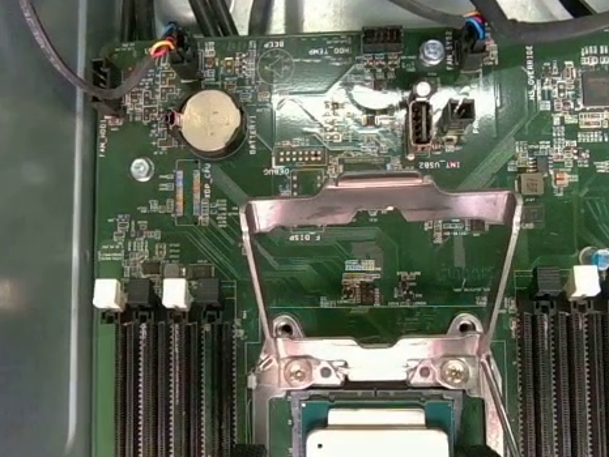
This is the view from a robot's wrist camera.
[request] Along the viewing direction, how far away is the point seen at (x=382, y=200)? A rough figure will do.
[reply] 0.16 m.
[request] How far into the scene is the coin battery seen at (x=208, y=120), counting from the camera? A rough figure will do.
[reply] 0.16 m.
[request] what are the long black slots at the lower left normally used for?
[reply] holding memory (RAM) modules
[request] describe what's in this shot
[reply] A green computer motherboard in a metal case, with an open metal CPU socket frame in the middle, black memory slots on both sides, a round coin cell and some cables along the top.
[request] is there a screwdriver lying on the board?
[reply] no, no screwdriver there
